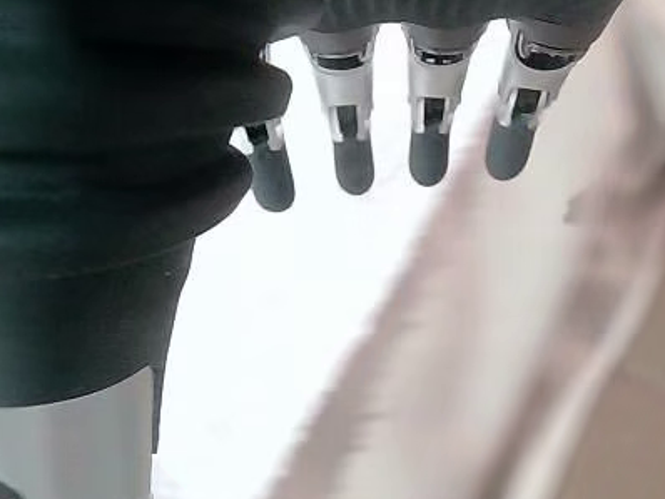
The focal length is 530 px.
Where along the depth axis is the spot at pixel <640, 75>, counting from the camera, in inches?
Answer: around 11.8 inches
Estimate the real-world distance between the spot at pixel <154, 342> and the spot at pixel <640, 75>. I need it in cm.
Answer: around 33.0 centimetres
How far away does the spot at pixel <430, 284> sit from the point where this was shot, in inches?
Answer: around 9.6 inches
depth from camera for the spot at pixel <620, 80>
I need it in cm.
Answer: around 29.2 centimetres
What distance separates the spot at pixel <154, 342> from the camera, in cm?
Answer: around 6.4 centimetres
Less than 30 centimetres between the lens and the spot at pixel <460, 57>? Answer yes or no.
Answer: yes
